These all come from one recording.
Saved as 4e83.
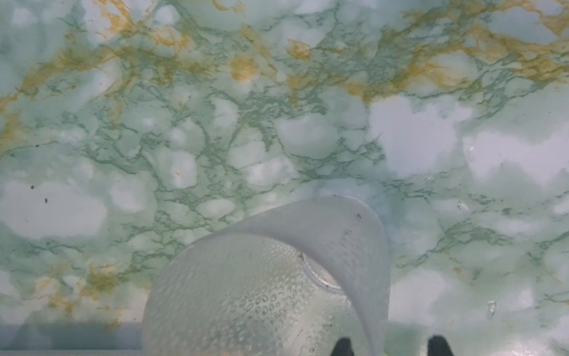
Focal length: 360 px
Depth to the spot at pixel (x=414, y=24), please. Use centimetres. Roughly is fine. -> around 17 centimetres
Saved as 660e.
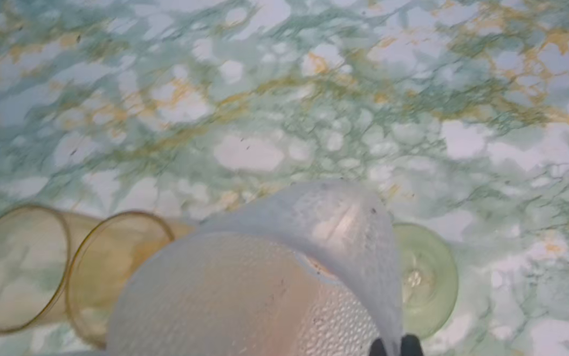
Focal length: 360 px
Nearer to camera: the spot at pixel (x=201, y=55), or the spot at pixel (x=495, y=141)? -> the spot at pixel (x=495, y=141)
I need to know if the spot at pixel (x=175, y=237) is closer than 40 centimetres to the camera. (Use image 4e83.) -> yes
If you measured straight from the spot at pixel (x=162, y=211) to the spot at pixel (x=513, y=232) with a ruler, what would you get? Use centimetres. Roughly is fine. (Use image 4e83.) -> around 21 centimetres
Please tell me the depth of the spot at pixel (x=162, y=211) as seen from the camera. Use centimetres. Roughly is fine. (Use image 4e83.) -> around 25 centimetres
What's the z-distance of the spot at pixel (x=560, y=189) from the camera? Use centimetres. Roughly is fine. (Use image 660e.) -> around 30 centimetres
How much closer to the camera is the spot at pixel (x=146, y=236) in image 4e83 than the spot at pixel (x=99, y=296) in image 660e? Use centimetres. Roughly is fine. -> 5 centimetres
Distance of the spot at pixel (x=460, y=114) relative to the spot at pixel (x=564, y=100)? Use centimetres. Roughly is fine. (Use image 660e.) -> around 11 centimetres
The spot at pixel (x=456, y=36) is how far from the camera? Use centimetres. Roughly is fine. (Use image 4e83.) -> around 16 centimetres
